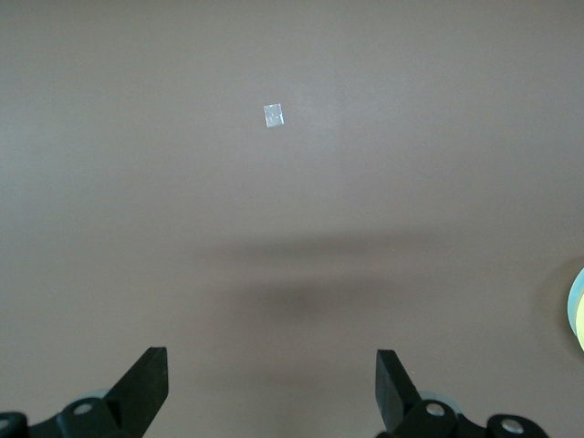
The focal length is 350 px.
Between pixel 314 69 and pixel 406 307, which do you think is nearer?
pixel 314 69

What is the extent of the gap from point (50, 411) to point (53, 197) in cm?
37.9

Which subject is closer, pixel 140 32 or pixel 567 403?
pixel 140 32

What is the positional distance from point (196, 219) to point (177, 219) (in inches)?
1.17

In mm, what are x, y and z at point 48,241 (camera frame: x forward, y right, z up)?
(554, -389, -29)

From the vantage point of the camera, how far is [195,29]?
480mm

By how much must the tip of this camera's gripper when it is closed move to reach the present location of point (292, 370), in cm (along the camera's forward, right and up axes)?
(40.2, 0.6, -17.5)

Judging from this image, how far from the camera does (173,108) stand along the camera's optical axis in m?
0.502

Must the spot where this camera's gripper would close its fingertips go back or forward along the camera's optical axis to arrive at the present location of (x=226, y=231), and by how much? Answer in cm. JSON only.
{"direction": "forward", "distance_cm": 36.6}

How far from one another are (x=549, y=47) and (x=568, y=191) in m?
0.192

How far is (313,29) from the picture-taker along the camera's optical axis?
1.542 ft

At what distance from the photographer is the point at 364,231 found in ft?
1.692

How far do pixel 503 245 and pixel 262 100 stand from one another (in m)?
0.401

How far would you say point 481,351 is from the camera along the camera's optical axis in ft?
1.765

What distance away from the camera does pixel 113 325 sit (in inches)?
22.60

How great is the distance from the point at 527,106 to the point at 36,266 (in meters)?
0.769

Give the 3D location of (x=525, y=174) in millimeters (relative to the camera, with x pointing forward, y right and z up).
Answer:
(486, 319, 67)

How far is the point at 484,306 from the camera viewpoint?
52.4 centimetres

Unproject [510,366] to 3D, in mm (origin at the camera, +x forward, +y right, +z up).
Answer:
(539, 332, -221)

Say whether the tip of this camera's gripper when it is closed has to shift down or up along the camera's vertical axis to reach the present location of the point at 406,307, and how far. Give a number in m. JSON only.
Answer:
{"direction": "down", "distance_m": 0.066}

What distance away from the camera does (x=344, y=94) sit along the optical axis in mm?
483

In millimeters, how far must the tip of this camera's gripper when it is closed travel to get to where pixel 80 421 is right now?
83

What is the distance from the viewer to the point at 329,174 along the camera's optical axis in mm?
504

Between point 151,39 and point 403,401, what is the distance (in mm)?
540

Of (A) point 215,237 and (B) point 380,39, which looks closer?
(B) point 380,39
